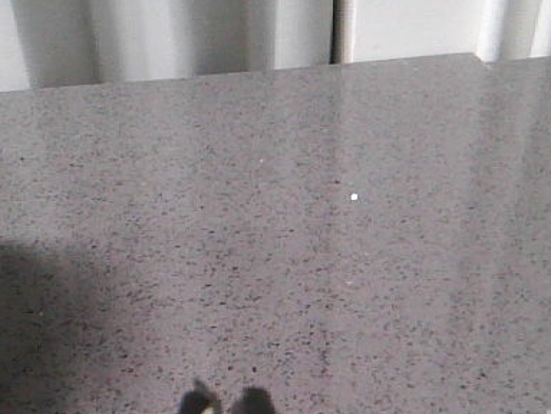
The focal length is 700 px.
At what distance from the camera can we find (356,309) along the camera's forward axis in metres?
0.370

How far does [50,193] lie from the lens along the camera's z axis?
47.1 cm

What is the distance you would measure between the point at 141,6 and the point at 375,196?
0.933ft

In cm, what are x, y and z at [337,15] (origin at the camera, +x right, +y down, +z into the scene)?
(5.5, -16.9, 64.3)

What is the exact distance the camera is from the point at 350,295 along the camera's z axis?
1.246 feet

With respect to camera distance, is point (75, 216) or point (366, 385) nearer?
point (366, 385)

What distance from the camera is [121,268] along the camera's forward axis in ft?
1.314

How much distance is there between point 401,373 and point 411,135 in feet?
0.799

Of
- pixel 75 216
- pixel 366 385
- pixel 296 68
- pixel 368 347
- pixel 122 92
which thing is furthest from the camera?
pixel 296 68

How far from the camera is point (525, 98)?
0.583 m

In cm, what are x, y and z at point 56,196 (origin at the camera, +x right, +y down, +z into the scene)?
(-14.8, -0.7, 46.8)

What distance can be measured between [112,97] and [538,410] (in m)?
0.427

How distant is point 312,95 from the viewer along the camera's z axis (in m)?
0.597

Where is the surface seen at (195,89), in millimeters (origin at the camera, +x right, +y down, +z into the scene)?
(-70, -102, 614)

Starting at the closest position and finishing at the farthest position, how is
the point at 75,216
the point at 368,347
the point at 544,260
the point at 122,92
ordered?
the point at 368,347, the point at 544,260, the point at 75,216, the point at 122,92

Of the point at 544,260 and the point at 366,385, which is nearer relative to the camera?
the point at 366,385

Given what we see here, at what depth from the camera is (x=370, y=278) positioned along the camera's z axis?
39.2cm

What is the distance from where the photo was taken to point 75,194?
1.539 feet

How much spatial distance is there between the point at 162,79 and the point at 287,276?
306mm

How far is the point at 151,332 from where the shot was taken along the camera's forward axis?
0.355 metres

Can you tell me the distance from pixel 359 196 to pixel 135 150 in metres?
0.173

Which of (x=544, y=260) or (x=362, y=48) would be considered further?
(x=362, y=48)

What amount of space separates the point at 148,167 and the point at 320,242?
0.494 ft
